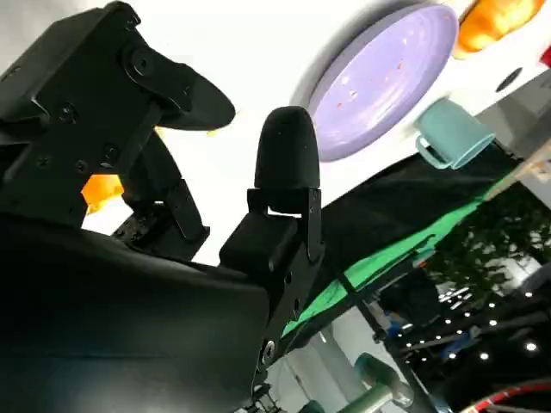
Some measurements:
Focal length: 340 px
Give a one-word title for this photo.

Gripper

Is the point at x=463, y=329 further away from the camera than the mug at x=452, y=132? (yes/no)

yes

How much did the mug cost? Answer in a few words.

Can't tell from the photo.

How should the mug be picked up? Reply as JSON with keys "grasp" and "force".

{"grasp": "handle or rim", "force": "gentle"}

